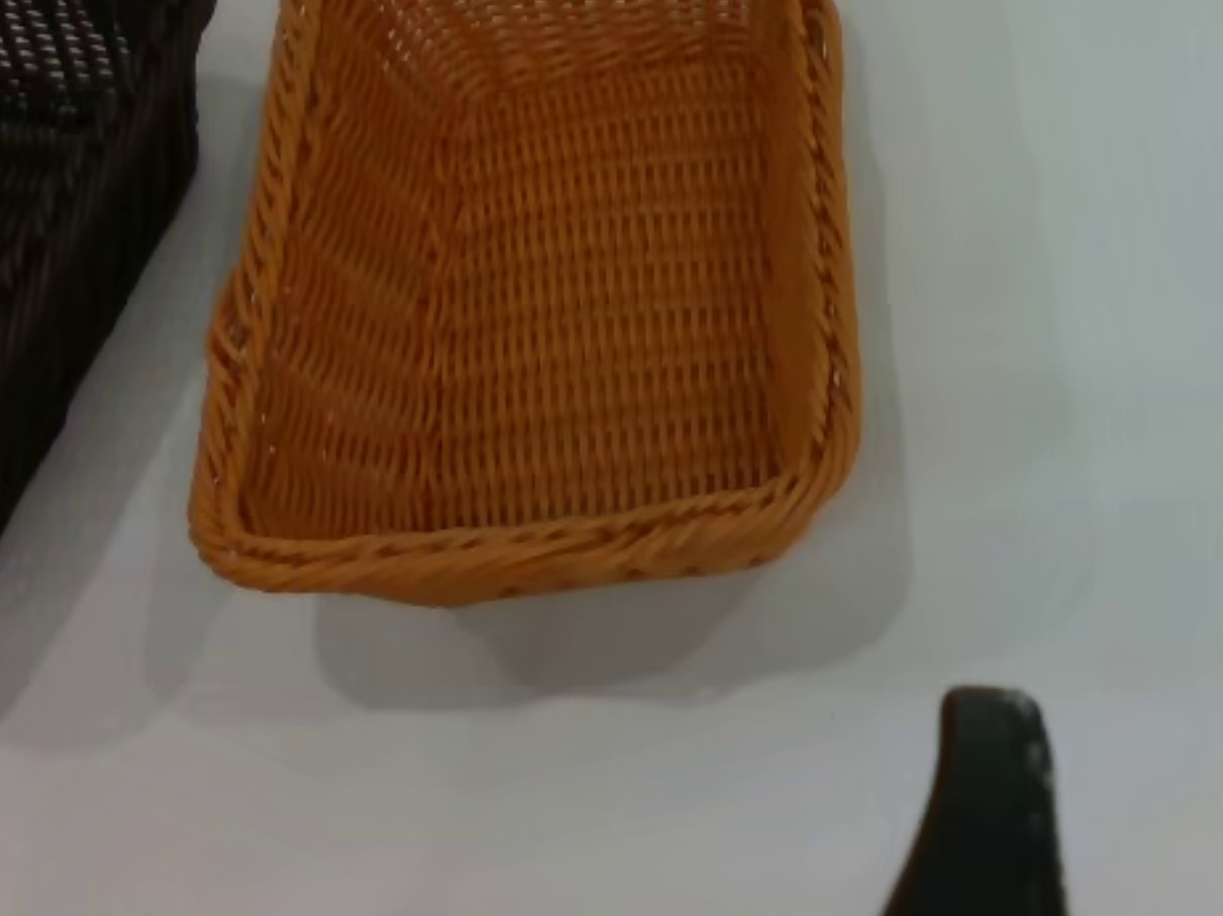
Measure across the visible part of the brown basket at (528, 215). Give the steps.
Real span ≈ 18.6 cm
Edge pixels: (247, 213), (848, 213)
Apparent span = 848 − 247 = 601 px
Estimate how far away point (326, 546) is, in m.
0.438
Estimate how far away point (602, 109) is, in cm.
60.0
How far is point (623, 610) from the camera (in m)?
0.503
